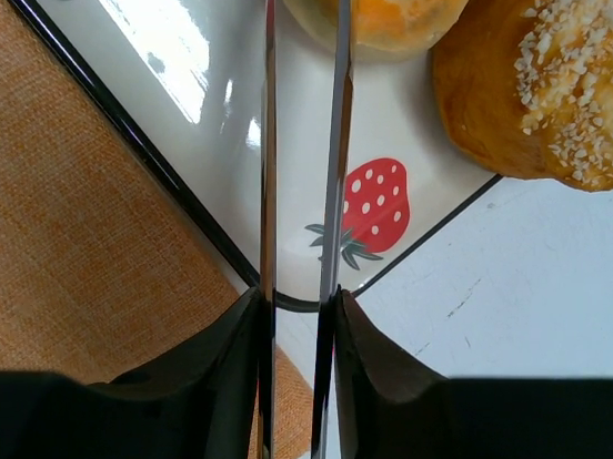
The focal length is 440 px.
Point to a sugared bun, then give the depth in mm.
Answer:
[550,77], 150 mm

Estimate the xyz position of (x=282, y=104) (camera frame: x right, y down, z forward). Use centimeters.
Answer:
(-1.1, -5.6, 19.8)

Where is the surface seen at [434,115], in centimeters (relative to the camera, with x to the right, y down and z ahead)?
(6.7, -6.0, 22.9)

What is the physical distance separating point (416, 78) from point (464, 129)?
0.116ft

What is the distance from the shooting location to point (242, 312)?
0.117m

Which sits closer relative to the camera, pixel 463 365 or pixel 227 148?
pixel 227 148

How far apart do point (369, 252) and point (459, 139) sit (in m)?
0.074

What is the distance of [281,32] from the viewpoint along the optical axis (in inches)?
7.45

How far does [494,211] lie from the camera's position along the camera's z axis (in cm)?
27.0

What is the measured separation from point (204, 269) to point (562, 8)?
0.165 meters

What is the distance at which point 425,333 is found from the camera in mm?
277

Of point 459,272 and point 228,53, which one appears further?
point 459,272

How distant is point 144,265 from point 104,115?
0.195 feet

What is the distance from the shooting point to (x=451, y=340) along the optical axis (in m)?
0.290

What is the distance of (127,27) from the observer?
16.7 centimetres

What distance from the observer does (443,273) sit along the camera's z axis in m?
0.268

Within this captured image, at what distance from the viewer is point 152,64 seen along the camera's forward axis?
174 millimetres

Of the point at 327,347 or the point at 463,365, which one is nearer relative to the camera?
the point at 327,347
